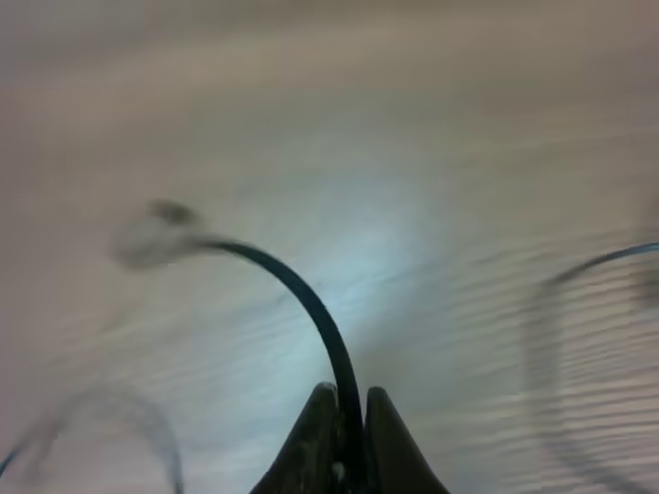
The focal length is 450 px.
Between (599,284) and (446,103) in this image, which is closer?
(599,284)

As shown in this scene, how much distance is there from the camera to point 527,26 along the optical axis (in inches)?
17.14

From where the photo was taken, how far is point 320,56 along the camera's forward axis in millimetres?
435

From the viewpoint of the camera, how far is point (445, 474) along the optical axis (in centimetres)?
34.7

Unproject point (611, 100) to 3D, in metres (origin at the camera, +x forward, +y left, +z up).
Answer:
(0.413, -0.276, 0.143)

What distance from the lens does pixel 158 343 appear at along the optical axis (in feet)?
1.246

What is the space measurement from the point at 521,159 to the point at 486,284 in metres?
0.124

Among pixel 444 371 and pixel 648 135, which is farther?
pixel 648 135

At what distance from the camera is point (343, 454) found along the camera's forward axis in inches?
2.70

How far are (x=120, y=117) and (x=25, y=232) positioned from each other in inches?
5.17

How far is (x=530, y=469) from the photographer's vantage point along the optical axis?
345mm

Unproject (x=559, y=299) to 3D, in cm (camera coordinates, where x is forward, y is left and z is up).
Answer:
(37.3, -20.0, -4.6)

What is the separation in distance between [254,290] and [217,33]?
0.251m

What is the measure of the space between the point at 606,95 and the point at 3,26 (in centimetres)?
57.2

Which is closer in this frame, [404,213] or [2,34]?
[404,213]

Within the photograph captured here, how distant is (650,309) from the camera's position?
368mm

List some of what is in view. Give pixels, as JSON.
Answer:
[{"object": "thin black cable", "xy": [286, 280]}]

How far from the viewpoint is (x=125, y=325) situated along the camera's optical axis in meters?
0.384
